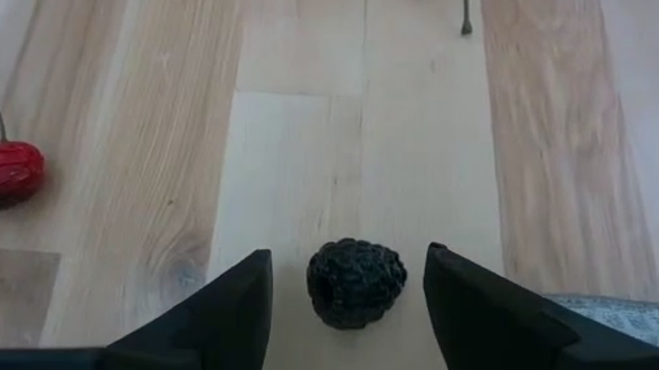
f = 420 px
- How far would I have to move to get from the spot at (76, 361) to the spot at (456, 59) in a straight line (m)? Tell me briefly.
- The estimated distance from the spot at (456, 59) to the spot at (76, 361) is 0.150 meters.
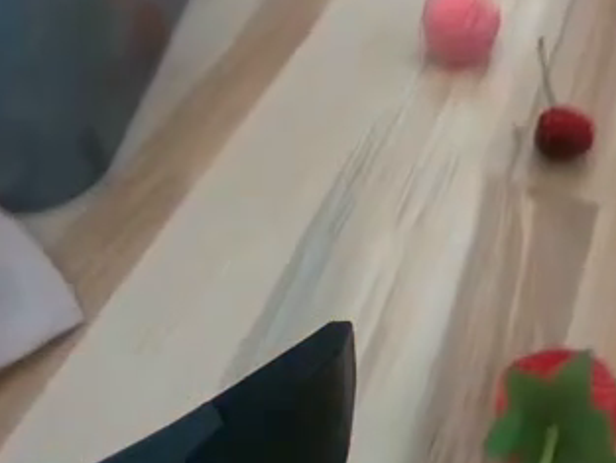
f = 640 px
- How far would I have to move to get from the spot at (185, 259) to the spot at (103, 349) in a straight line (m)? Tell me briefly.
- The estimated distance from the spot at (103, 349) to the spot at (185, 259) is 0.036 meters.
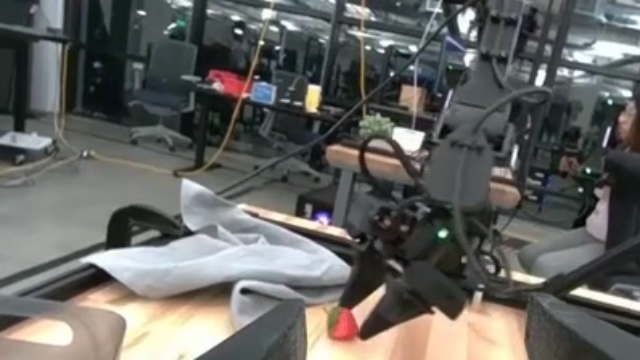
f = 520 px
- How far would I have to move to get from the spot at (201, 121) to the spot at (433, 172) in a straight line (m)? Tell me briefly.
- The estimated distance from the spot at (433, 172) to the spot at (201, 121) is 4.864 meters.
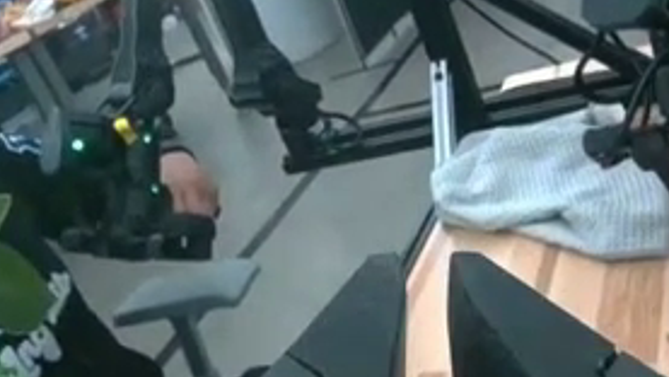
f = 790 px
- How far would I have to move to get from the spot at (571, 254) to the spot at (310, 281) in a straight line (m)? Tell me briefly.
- The estimated distance from the spot at (310, 281) to the spot at (571, 254) is 2.026 meters.
